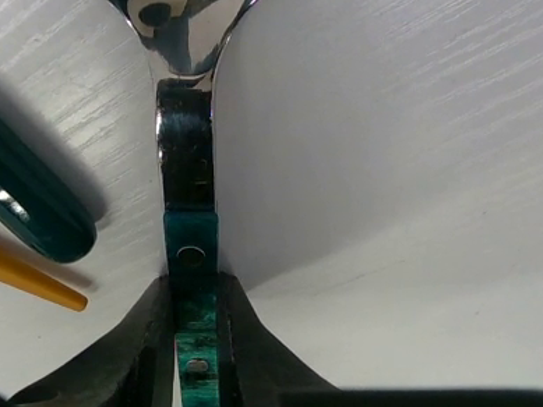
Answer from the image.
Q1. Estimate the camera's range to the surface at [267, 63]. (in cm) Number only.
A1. 10.9

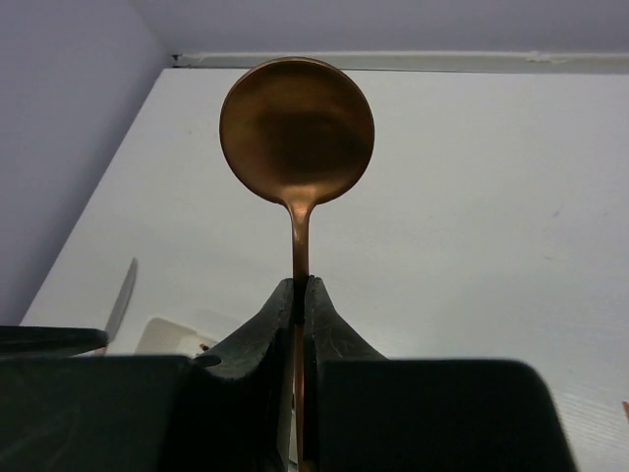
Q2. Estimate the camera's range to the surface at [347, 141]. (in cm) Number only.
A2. 12.8

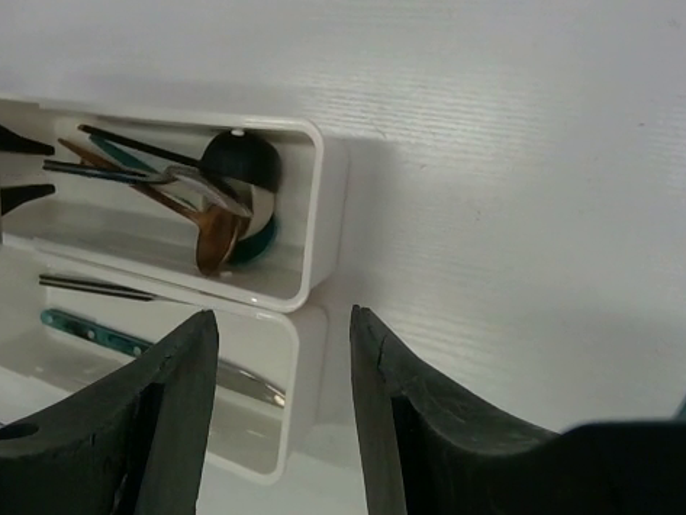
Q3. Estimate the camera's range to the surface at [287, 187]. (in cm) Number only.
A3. 34.6

